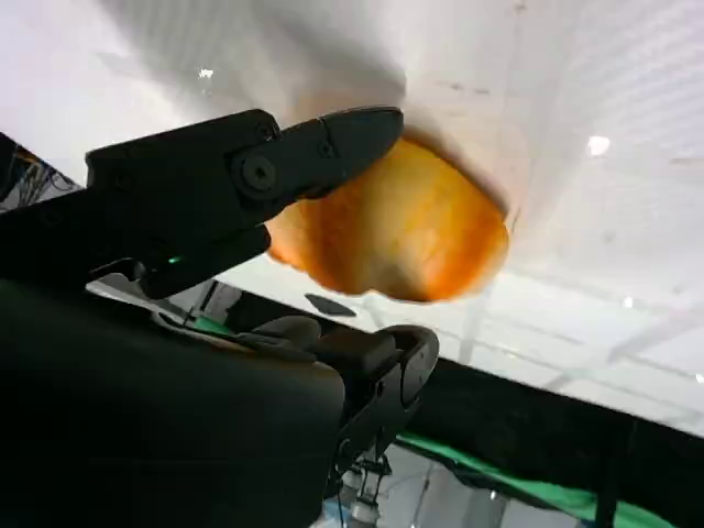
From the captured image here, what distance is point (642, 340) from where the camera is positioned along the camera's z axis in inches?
8.84

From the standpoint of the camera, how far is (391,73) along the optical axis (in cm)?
11.8

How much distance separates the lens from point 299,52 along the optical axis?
124mm

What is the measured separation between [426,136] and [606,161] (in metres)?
0.052

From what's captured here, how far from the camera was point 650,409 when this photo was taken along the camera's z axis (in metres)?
0.353

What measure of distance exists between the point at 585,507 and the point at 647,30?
0.747 meters

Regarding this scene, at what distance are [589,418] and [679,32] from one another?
716 millimetres

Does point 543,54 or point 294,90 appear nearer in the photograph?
point 543,54

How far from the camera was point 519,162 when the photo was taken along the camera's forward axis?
5.19 inches

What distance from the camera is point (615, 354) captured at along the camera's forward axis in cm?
26.1

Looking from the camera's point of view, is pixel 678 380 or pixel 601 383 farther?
pixel 601 383

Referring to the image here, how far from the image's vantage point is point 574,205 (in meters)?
0.140

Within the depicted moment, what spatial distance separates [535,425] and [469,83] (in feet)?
2.265

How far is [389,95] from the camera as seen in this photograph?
12.7 cm

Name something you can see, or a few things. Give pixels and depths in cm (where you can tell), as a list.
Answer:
- table [572,89]: 10.0 cm
- bread [407,226]

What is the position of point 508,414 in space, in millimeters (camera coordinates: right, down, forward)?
(251, 235, 690)

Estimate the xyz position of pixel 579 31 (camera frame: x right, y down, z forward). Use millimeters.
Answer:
(46, -48, 86)

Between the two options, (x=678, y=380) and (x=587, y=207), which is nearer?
(x=587, y=207)
